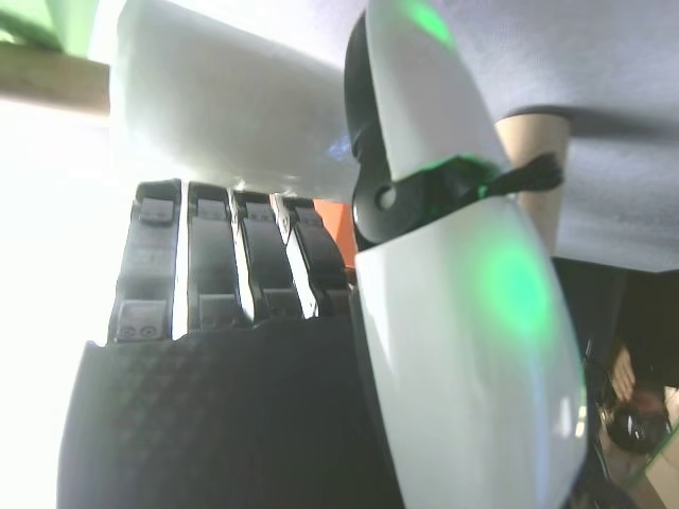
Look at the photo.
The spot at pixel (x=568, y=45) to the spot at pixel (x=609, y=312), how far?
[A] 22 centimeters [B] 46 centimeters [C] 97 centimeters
[C]
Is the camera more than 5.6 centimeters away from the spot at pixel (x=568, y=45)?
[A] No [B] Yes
[B]
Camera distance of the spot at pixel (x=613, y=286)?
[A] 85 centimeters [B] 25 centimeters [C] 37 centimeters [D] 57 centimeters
[A]
